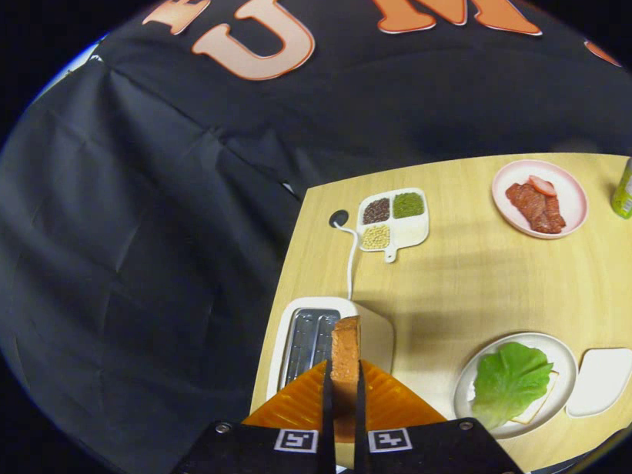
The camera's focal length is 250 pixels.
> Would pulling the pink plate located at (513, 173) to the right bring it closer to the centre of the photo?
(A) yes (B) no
B
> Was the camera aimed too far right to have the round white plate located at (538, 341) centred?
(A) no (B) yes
A
